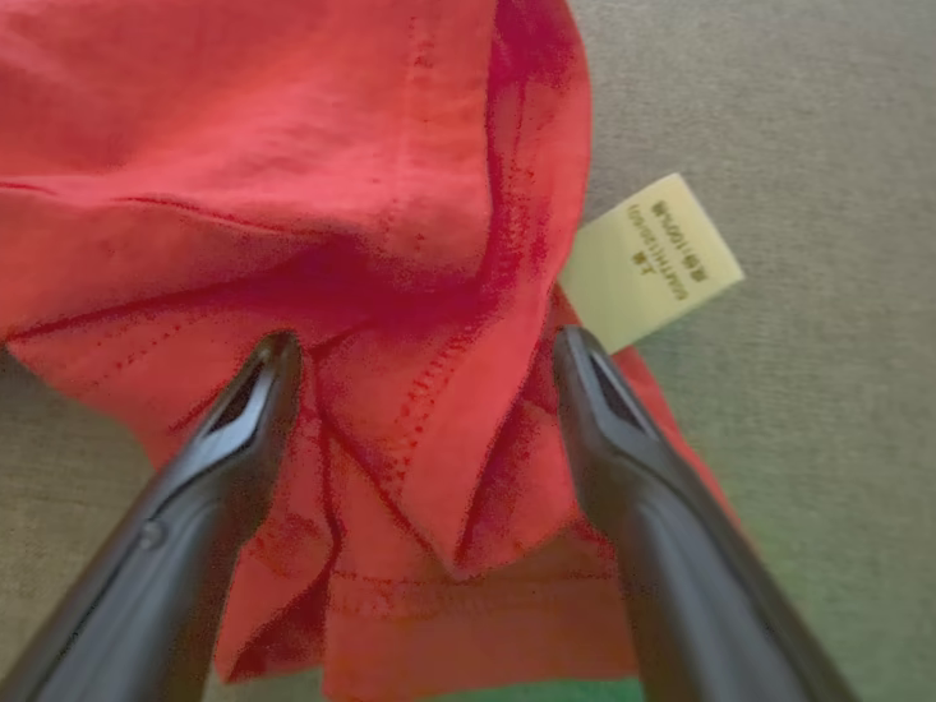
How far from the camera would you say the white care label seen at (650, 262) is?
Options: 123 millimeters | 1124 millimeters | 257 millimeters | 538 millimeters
123 millimeters
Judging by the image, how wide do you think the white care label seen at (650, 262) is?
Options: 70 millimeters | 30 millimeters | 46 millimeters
30 millimeters
